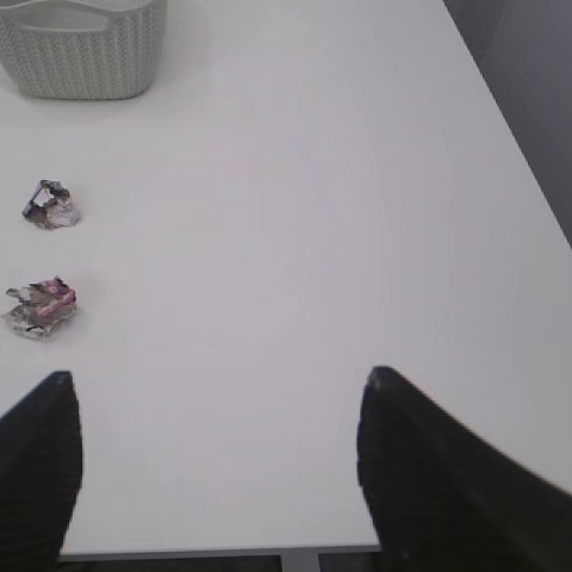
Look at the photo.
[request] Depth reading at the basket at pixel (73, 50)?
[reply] 0.473 metres
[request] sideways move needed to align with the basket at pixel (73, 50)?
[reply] Left 0.109 metres
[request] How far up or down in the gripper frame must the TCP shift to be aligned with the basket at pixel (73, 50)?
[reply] Up 0.033 metres
